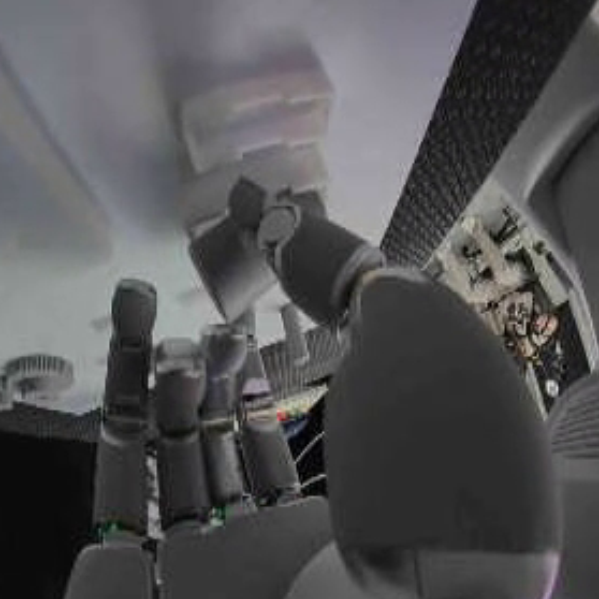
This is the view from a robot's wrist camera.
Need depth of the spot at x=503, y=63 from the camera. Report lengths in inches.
4.6in.
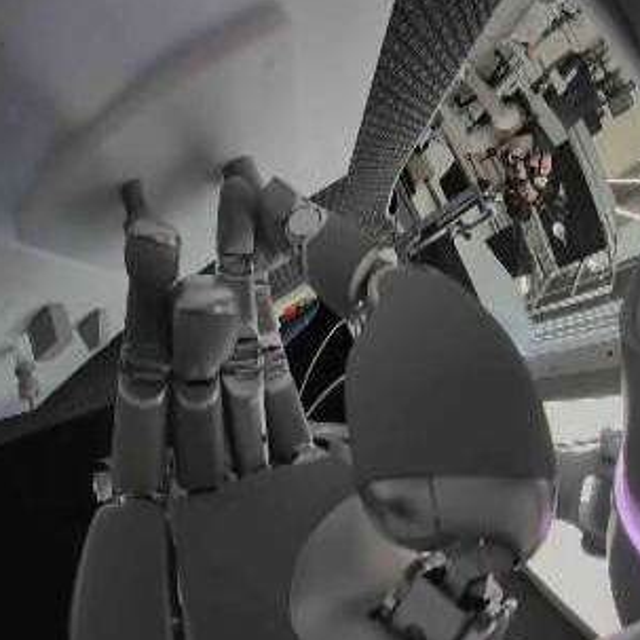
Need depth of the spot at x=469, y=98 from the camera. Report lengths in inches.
69.2in.
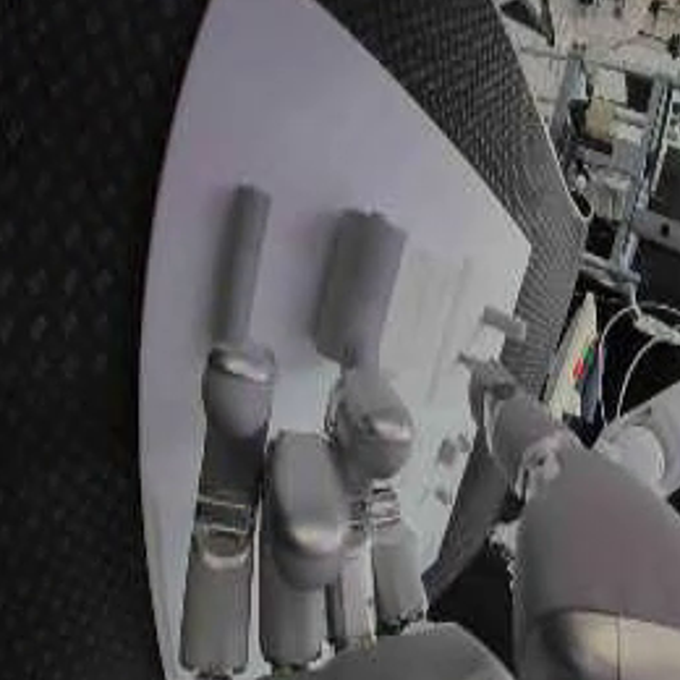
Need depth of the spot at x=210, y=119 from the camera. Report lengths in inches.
4.9in.
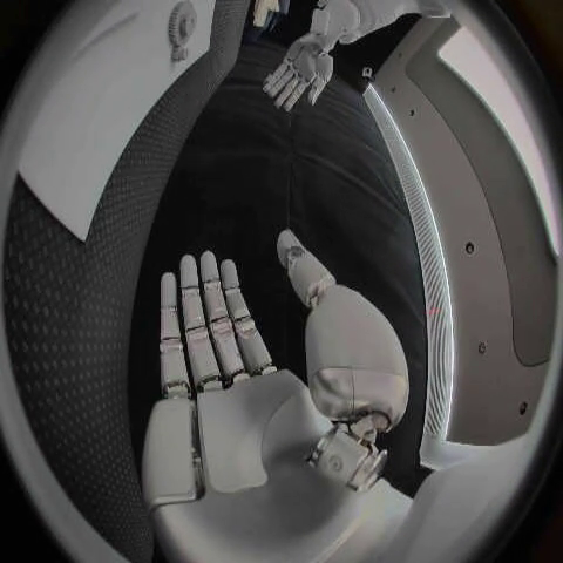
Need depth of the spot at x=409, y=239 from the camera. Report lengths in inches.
43.2in.
